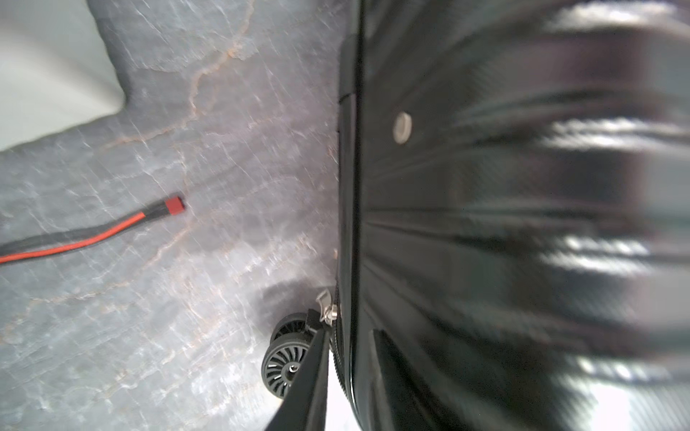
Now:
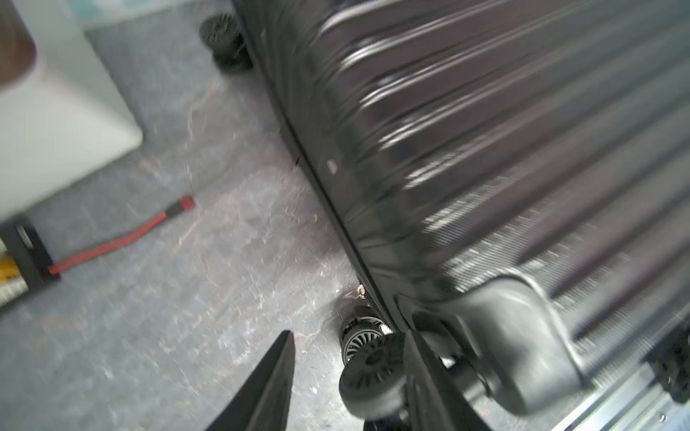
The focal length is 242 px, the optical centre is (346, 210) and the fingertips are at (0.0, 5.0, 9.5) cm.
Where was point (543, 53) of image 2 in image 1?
out of view
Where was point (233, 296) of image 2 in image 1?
[219, 334]
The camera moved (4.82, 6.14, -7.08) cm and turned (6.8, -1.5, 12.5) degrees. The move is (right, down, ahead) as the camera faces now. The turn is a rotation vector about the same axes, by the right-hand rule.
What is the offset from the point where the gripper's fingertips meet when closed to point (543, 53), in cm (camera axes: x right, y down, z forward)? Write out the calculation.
Same point in image 1: out of view, so can't triangulate
Depth by eye ≈ 13.0 cm
Right of the camera ≈ 10.6 cm
Down from the camera ≈ -7.9 cm
Offset = (right, down, depth) − fingertips = (10.6, -7.9, 13.0) − (0.0, 5.0, 9.5) = (10.6, -12.9, 3.5) cm
If I closed now, would that point be between the fingertips? no
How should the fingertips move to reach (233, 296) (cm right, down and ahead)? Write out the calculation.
Same point in image 1: (219, 334)
Lens distortion: small
With the camera's turn undone = (219, 334) rotated by (-6.8, 1.5, -12.5) degrees = (252, 397)
Disparity in y = 397 − 296 = 101 px
Pixels from centre = 397 − 210 = 187 px
Depth = (focal length × move down − pixels from centre × move ahead) / disparity = (242 × 6.14 − 187 × (-7.08)) / 101 = (1485.88 − (-1323.96)) / 101 = 2809.84 / 101 = 27.8 cm
Right of the camera ≈ -13.1 cm
Down from the camera ≈ 9.3 cm
Offset = (right, down, depth) − fingertips = (-13.1, 9.3, 27.8) − (0.0, 5.0, 9.5) = (-13.1, 4.3, 18.3) cm
If I closed now, would that point be between the fingertips? no
